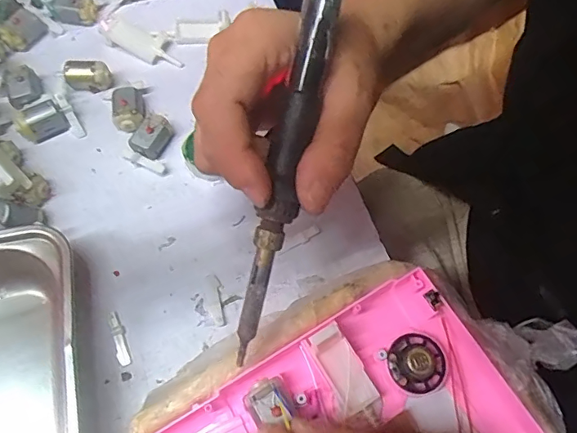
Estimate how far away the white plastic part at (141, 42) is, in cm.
34.0
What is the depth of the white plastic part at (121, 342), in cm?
26.5
